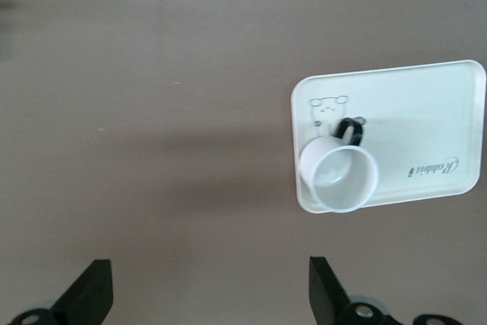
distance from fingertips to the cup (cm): 41.2
